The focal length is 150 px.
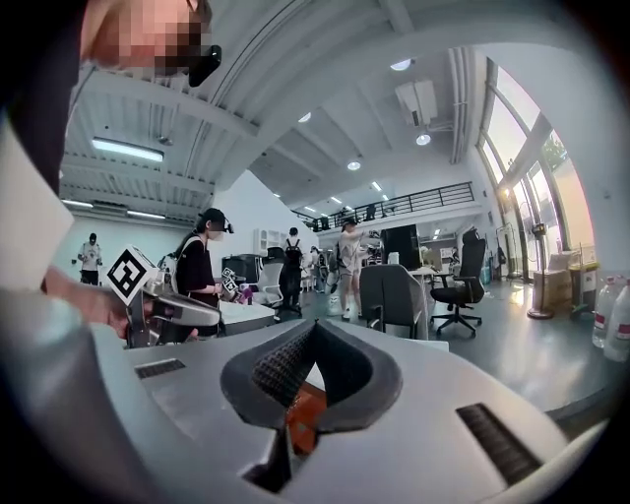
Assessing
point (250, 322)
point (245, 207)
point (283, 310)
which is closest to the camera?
point (250, 322)

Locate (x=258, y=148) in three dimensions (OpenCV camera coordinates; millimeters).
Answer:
(-753, -1313, 1708)

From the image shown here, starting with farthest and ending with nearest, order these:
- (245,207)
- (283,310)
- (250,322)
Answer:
1. (245,207)
2. (283,310)
3. (250,322)

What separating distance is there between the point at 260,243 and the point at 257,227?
47.2 centimetres

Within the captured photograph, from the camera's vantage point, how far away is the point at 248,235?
366.9 centimetres

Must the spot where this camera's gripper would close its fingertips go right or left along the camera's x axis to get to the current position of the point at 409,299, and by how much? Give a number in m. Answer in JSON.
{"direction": "right", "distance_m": 0.609}

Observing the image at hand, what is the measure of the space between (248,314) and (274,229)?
362.7 cm

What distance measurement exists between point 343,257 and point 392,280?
1.386m

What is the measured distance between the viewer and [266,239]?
13.461 feet

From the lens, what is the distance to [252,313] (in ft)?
3.555

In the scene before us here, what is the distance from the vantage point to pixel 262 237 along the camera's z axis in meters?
3.991

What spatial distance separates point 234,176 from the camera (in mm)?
2308

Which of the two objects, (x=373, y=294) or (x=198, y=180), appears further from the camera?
(x=198, y=180)

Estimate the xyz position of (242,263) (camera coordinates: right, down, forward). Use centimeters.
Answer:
(-120.5, 29.0, 233.3)

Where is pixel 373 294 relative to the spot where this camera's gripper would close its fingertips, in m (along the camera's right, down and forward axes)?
(0.427, 0.295, 0.883)

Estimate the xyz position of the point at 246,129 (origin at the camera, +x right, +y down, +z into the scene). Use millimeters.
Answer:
(-847, -1453, 1469)

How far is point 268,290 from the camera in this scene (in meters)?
2.022

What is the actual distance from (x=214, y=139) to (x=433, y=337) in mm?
3813

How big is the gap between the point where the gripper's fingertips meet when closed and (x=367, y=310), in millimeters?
1093

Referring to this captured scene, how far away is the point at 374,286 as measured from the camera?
0.982 m

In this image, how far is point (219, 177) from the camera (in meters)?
2.597

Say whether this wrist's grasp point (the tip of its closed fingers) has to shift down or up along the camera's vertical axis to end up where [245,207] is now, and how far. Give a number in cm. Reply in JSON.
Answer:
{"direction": "up", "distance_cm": 110.5}

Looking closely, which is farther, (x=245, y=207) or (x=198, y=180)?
(x=245, y=207)

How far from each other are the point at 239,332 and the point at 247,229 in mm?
3205

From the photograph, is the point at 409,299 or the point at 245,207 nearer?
the point at 409,299

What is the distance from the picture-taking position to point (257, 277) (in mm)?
2520

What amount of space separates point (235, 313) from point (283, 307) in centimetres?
157.8
